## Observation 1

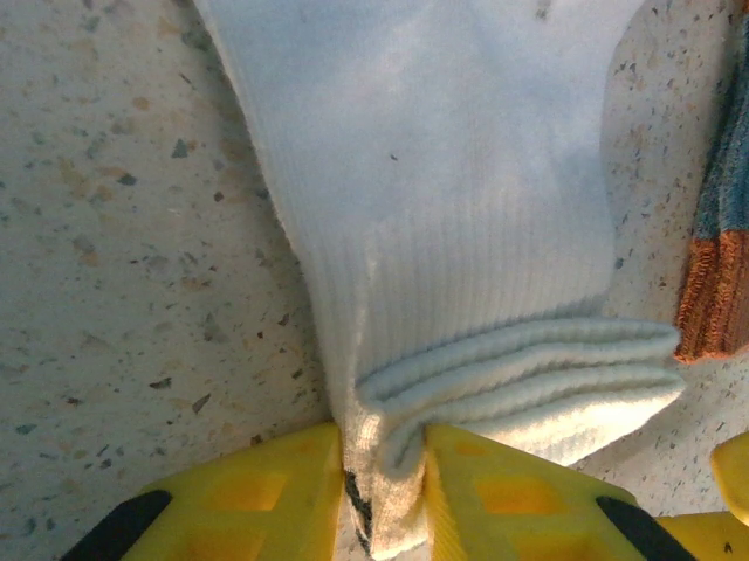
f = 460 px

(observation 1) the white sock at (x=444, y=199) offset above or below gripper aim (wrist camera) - Up 2 in.
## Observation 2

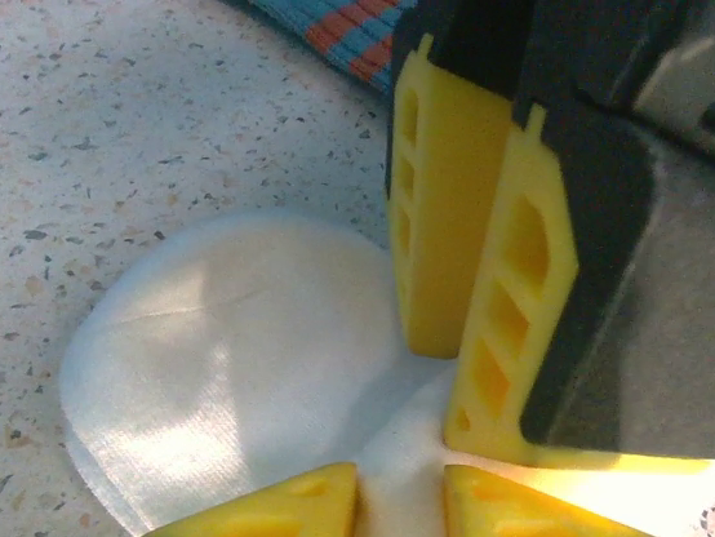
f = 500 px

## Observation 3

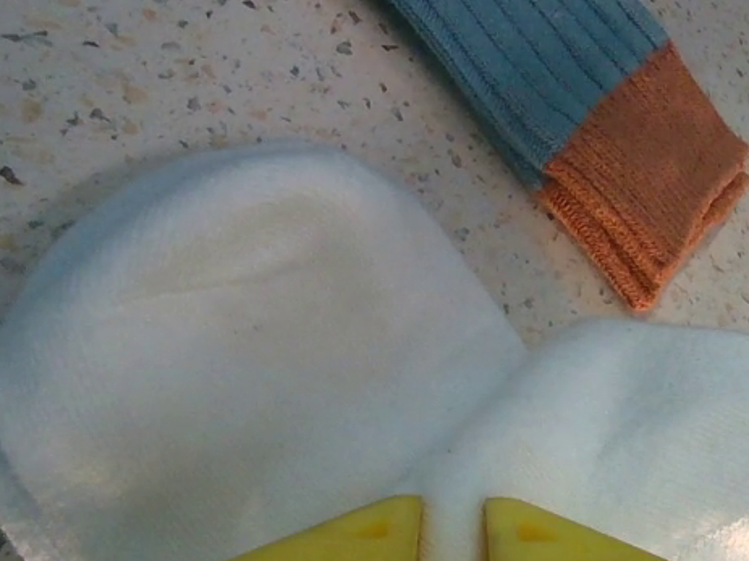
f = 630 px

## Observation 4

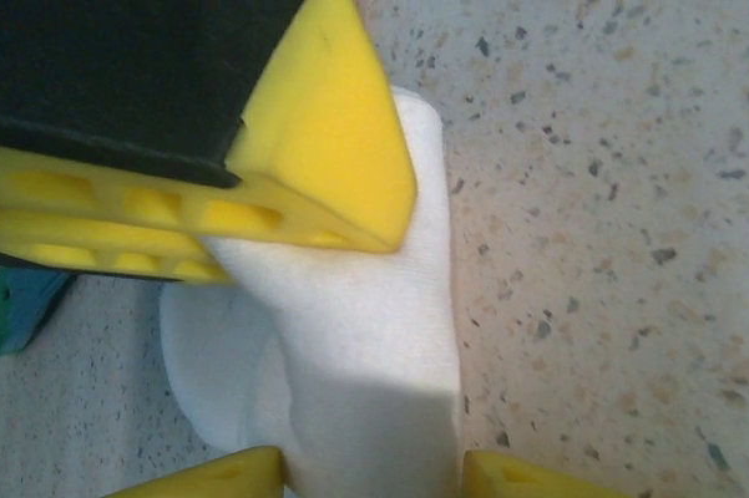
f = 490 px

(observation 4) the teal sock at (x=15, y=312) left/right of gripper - Left.
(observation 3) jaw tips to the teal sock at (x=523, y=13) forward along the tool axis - 4 in.
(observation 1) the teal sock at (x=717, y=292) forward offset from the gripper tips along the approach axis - 2 in.
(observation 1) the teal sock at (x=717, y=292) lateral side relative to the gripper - Right.
